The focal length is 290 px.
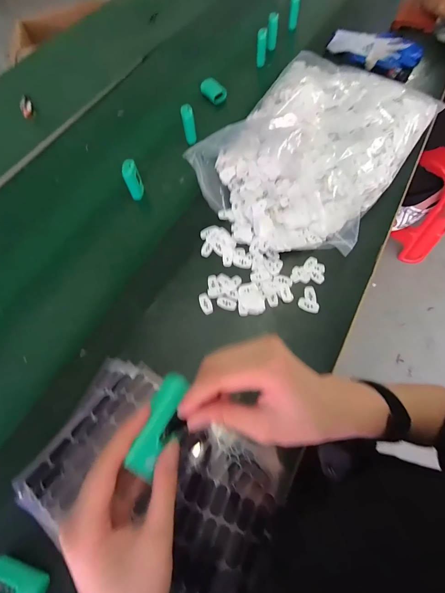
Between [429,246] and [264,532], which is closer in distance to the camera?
[264,532]

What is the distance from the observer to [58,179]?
59.3 centimetres

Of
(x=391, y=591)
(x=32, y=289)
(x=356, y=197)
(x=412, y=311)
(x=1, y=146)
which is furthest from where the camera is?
(x=412, y=311)

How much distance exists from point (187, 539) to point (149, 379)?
0.181 m

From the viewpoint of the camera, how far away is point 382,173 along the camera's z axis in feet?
1.606

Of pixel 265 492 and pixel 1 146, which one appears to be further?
pixel 1 146

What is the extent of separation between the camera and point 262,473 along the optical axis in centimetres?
36.8

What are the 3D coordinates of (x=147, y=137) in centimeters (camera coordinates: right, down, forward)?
(-17.7, -37.9, 65.8)

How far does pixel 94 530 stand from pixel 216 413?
0.314 ft

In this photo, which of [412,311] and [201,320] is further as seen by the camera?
[412,311]

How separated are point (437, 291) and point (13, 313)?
4.546ft

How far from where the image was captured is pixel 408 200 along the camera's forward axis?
106.5 centimetres

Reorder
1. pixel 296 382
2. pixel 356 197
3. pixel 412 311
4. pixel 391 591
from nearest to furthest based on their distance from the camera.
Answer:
pixel 296 382 → pixel 391 591 → pixel 356 197 → pixel 412 311

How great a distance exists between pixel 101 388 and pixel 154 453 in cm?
23.9

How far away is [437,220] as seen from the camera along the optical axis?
3.523 feet

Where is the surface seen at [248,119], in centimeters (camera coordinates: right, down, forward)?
(5.4, -36.2, 57.0)

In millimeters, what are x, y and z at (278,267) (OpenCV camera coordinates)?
(93, -50, 480)

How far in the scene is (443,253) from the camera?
120.0 cm

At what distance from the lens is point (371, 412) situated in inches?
10.02

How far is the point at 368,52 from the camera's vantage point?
26.87 inches

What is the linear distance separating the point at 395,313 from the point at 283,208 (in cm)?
90.2

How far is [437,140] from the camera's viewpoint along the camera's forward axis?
2.847 ft

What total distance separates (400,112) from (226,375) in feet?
1.931
